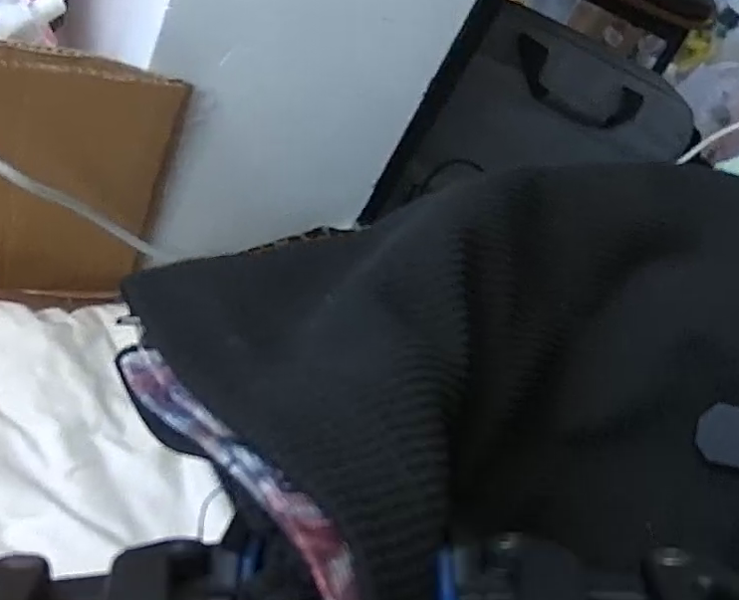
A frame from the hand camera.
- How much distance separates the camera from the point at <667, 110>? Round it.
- About 85 centimetres from the camera.
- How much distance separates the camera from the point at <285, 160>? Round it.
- About 58 centimetres from the camera.
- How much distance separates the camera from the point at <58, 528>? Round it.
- About 40 centimetres from the camera.
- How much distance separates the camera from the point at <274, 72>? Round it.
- About 52 centimetres from the camera.
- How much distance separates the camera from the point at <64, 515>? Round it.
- About 41 centimetres from the camera.
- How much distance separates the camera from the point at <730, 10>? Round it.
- About 180 centimetres from the camera.
